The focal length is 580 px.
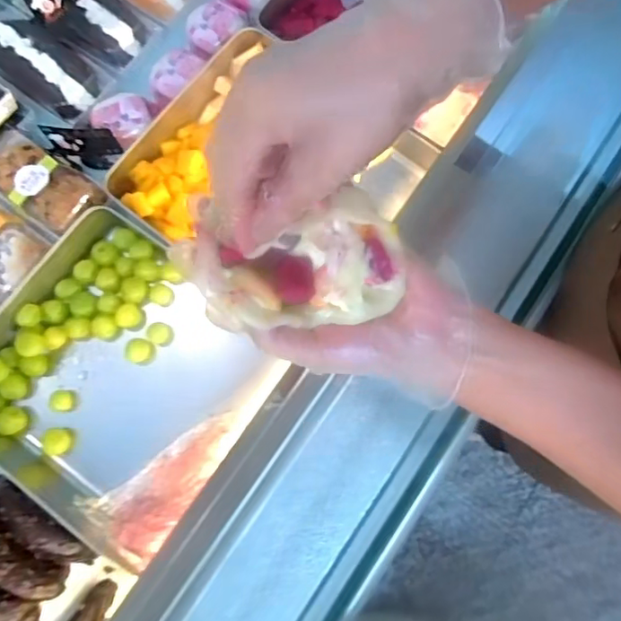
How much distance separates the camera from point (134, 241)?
76.9 centimetres

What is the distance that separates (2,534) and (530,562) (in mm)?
1062

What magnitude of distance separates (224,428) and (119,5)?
23.23 inches

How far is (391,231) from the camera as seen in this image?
32.7 centimetres

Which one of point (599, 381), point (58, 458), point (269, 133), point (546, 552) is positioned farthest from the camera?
point (546, 552)

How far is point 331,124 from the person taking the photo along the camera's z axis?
245 mm

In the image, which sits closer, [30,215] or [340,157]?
[340,157]

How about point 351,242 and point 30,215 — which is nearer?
point 351,242

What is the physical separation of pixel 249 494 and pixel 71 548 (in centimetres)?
24.7

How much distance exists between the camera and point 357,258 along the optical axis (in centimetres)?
32.4

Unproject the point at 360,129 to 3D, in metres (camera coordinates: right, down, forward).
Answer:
(0.022, -0.080, 0.245)

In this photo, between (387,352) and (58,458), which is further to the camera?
(58,458)

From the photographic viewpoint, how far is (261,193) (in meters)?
0.282

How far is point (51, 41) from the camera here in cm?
77.3

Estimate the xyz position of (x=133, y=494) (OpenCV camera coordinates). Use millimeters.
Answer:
(-200, 208, 725)

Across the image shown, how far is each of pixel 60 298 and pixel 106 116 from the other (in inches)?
9.50

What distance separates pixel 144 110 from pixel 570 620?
1.322 m

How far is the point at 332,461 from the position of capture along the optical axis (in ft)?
1.862

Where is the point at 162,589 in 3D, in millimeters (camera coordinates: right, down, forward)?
(-128, 246, 569)

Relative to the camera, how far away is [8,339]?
767 millimetres

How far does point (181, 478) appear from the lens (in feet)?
2.372

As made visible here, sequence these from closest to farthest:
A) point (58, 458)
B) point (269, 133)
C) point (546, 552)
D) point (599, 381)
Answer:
point (269, 133)
point (599, 381)
point (58, 458)
point (546, 552)

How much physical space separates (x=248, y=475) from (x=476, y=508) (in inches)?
35.55
